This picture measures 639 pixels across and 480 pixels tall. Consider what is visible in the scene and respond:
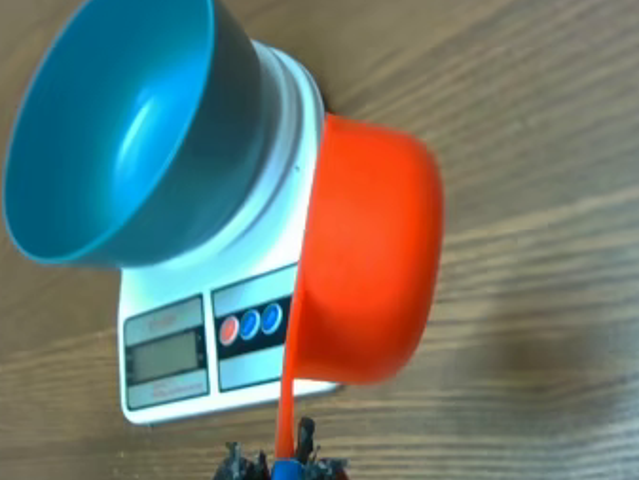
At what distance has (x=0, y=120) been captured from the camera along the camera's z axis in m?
0.637

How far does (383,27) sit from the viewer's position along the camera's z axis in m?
0.356

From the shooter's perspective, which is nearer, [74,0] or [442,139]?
[442,139]

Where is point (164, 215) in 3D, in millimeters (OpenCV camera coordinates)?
(-69, -11, 272)

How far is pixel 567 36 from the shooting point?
0.941 ft

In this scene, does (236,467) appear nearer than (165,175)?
Yes

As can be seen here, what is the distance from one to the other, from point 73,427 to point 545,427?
305 millimetres

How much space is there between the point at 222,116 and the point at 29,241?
0.130m

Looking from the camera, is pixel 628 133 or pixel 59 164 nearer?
pixel 628 133

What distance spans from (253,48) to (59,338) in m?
0.264

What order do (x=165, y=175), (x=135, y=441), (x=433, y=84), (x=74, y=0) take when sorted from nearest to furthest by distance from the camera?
(x=165, y=175)
(x=433, y=84)
(x=135, y=441)
(x=74, y=0)

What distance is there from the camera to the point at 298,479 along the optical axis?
0.082 meters

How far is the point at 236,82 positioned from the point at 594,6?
0.543ft

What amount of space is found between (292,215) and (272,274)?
3.2cm

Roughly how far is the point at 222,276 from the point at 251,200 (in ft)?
0.155

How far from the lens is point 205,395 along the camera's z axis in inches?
12.60

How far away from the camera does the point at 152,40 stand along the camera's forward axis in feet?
1.206

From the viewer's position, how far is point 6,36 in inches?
26.16

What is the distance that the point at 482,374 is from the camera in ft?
0.843

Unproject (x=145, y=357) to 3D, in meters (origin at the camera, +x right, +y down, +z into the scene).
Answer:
(-0.102, 0.068, 0.352)

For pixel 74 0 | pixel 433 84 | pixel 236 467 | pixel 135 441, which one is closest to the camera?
pixel 236 467

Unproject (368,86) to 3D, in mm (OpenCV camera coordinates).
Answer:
(27, -85, 347)

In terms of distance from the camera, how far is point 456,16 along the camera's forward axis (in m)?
0.329
